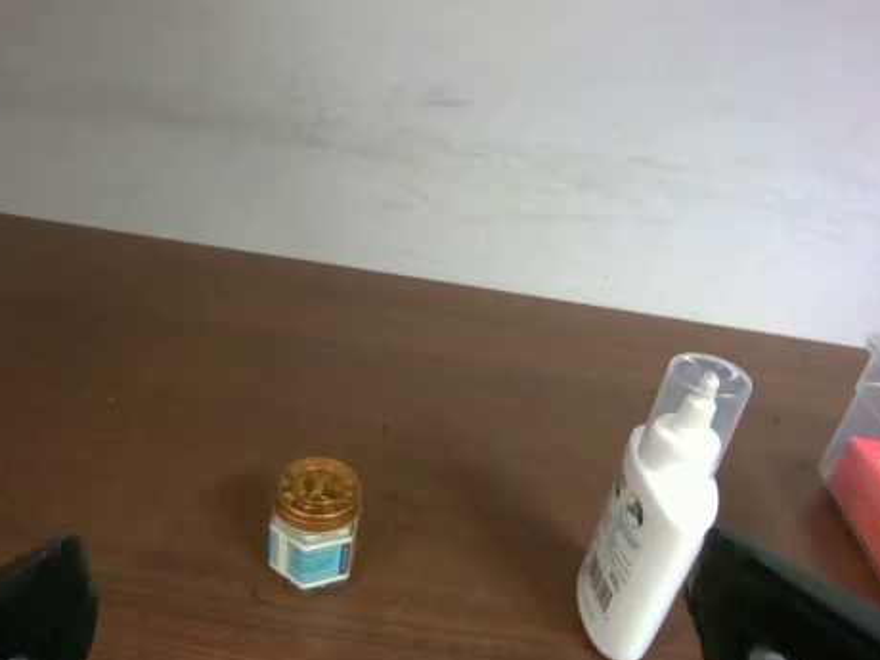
If the gripper were to line up with the bottle at (x=659, y=515), would it shift left or right?
right
Is the bottle at (x=659, y=515) beyond where the jaws end up after a 6cm advance along their pointing direction? True or false?
true
How far forward of the tool tip is the jar at (x=314, y=517), along the tool axis in centimetres?
13.7cm
For the next grasp on the jar at (x=314, y=517), shift left or shift right?
left
